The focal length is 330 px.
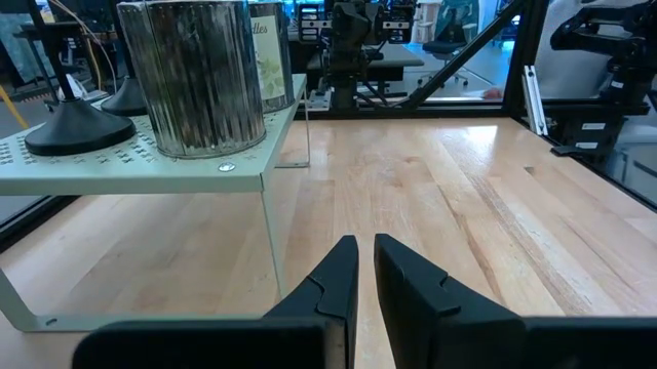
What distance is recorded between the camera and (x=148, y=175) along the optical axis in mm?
192

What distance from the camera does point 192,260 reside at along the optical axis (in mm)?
335

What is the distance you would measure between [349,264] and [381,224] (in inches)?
12.00

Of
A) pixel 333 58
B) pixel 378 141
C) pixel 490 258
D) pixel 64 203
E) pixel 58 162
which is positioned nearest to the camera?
pixel 58 162

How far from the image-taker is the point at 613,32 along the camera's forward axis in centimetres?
72.9

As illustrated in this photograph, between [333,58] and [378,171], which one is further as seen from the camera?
[333,58]

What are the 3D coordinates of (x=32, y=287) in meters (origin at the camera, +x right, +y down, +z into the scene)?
(-0.280, 0.094, 0.308)

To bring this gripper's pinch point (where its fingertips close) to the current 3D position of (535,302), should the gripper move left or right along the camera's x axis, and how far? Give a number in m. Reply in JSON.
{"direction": "right", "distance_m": 0.161}

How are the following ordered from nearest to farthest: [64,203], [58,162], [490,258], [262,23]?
[58,162] → [262,23] → [490,258] → [64,203]

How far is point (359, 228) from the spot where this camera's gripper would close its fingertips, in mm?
270

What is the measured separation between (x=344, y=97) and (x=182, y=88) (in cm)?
56.3

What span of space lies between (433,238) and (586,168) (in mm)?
324

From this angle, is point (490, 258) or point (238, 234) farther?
point (238, 234)

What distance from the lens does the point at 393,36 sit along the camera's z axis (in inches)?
21.26

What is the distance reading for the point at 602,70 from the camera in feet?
2.475

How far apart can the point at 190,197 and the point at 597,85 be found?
2.941 ft

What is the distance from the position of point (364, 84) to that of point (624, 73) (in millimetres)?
552

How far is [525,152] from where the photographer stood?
56.1 cm

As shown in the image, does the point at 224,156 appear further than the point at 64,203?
No

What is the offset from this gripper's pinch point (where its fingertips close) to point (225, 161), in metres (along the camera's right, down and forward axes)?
(-0.076, -0.036, 0.098)

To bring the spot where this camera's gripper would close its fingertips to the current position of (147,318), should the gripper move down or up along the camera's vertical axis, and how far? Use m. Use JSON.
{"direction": "down", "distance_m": 0.089}

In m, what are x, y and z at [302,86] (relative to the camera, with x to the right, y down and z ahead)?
(-0.037, -0.130, 0.428)

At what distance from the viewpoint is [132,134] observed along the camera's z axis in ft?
0.833

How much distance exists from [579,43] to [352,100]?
538 mm

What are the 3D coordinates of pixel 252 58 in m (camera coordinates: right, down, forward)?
(-0.051, -0.084, 0.215)

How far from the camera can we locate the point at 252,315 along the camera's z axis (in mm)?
273

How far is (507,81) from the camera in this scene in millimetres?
711
